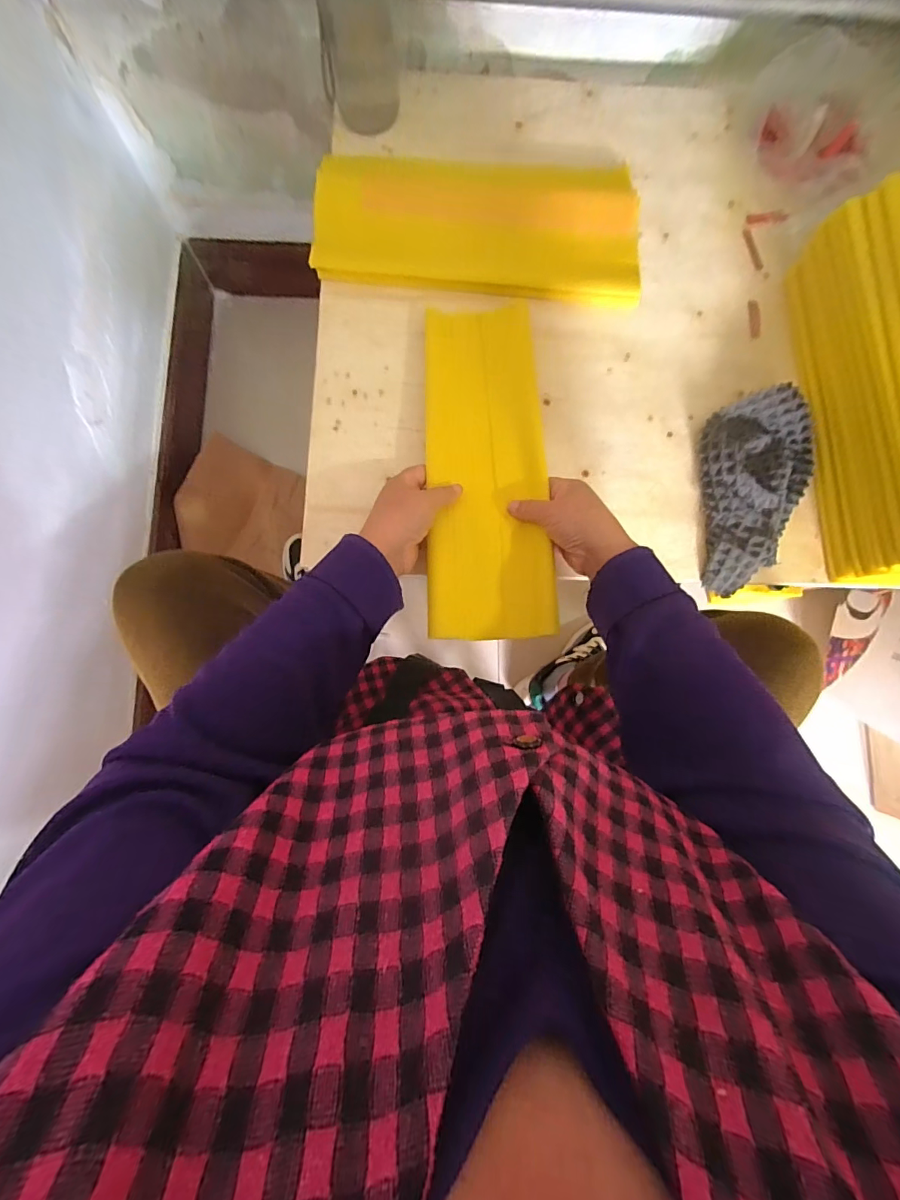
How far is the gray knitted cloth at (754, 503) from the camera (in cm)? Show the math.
Edges: (743, 397), (750, 582)
True span ≈ 19.4 cm
Span in the image = √((750 - 743)² + (582 - 397)²) = 185 px
Focal length ≈ 450 px
Depth = focal length · true span / span in the image = 450 · 19.4 / 185 = 47.2 cm
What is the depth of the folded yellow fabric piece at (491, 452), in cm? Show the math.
Edges: (491, 309), (496, 640)
True span ≈ 33.4 cm
Span in the image = √((496 - 491)² + (640 - 309)²) = 331 px
Depth = focal length · true span / span in the image = 450 · 33.4 / 331 = 45.4 cm
